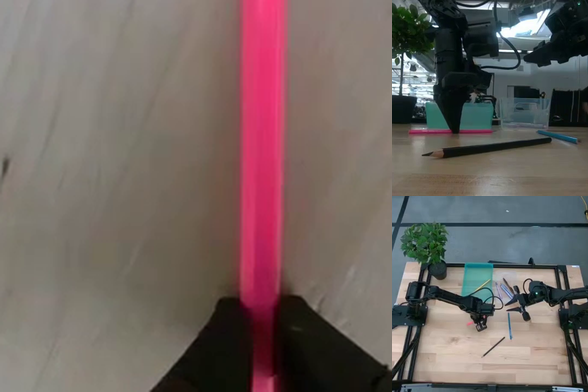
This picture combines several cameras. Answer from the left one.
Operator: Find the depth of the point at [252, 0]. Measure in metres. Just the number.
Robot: 0.071
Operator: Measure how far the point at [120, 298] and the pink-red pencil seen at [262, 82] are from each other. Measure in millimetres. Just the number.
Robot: 36
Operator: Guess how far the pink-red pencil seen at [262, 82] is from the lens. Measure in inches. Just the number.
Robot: 2.9
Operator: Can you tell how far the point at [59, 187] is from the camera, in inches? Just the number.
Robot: 3.0
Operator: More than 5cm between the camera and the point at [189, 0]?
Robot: yes
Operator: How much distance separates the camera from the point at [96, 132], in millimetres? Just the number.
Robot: 74
